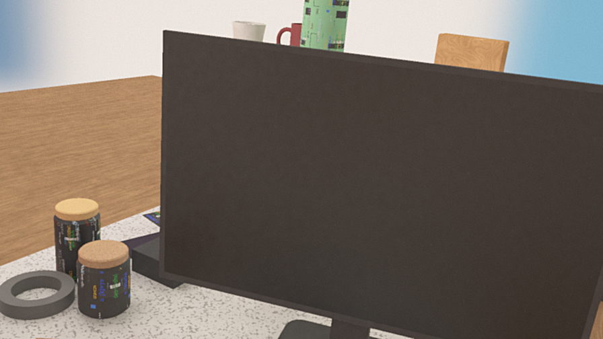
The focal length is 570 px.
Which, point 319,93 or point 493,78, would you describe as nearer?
point 493,78

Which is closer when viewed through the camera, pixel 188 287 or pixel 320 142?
pixel 320 142

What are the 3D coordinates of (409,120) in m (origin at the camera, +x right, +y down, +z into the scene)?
(0.134, -0.061, 0.706)

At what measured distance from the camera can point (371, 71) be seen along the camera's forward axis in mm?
703

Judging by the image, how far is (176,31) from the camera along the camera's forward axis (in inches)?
30.04

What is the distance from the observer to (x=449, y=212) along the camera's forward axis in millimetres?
725

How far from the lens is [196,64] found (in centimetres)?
76.7

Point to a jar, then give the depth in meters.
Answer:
[103,279], 0.874 meters

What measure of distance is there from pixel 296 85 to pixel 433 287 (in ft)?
1.058

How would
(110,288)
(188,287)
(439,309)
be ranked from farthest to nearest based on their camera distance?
(188,287)
(110,288)
(439,309)

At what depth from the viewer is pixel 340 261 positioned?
0.787 meters

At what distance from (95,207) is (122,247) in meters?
0.110

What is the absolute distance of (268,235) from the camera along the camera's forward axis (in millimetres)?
808

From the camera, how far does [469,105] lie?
26.82 inches

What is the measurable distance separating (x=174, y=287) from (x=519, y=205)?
0.601 m

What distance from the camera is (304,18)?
1.106 m

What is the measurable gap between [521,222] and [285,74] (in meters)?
0.348

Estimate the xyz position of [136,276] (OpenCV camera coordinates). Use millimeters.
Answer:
(-298, 194, 1033)
